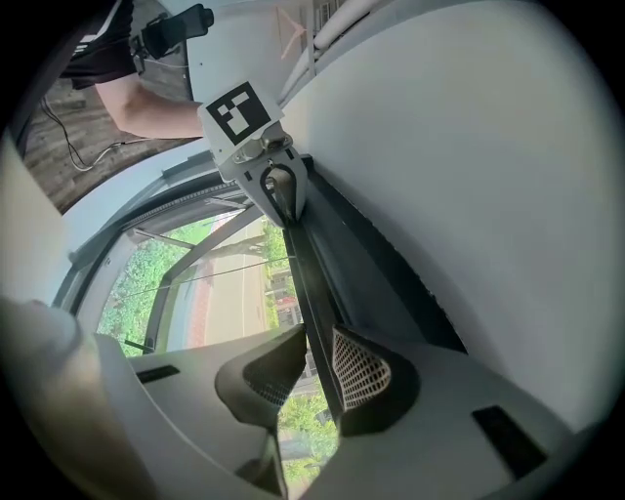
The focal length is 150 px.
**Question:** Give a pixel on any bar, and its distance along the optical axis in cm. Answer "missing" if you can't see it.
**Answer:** (x=306, y=264), 15.8 cm

